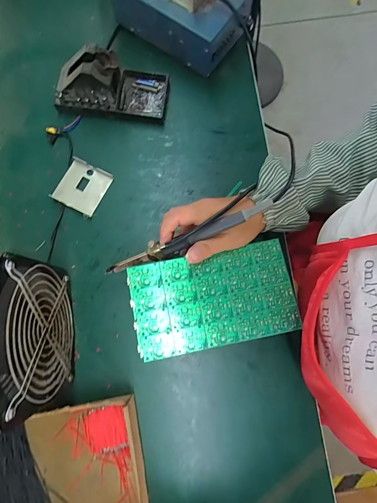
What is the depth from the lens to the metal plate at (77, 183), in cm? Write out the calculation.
Edge pixels: (95, 167), (70, 208)
Actual size across the view ≈ 6.9 cm
Apparent size = sqrt((95 - 70)^2 + (208 - 167)^2) = 48 px
Focal length ≈ 290 px
Depth = focal length * actual size / apparent size = 290 * 6.9 / 48 = 41.7 cm
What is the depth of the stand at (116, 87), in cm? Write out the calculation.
Edge pixels: (59, 75), (169, 91)
Actual size across the view ≈ 15.8 cm
Apparent size = sqrt((169 - 59)^2 + (91 - 75)^2) = 111 px
Depth = focal length * actual size / apparent size = 290 * 15.8 / 111 = 41.3 cm
